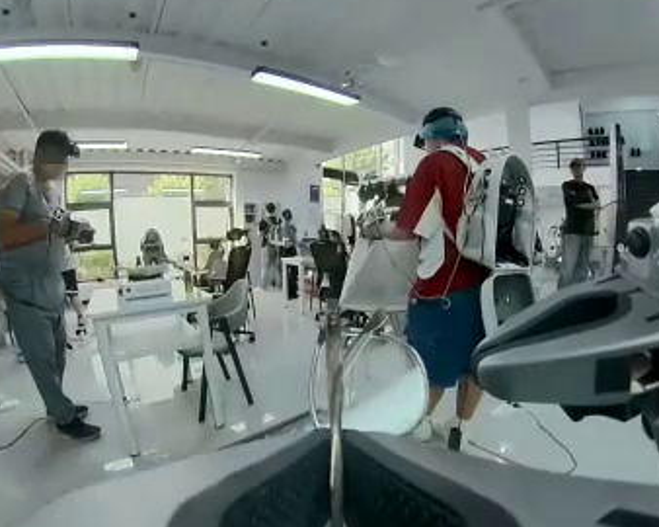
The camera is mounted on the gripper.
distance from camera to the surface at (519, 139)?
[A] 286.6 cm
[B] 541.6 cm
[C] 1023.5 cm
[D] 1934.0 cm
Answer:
A
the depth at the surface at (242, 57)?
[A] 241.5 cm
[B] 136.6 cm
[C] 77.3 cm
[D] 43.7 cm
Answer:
A
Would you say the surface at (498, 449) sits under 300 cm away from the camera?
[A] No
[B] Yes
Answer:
B
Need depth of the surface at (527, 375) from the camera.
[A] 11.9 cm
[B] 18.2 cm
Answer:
A
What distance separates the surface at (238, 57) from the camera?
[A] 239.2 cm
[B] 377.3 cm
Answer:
A
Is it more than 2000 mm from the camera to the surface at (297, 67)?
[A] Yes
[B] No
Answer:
A
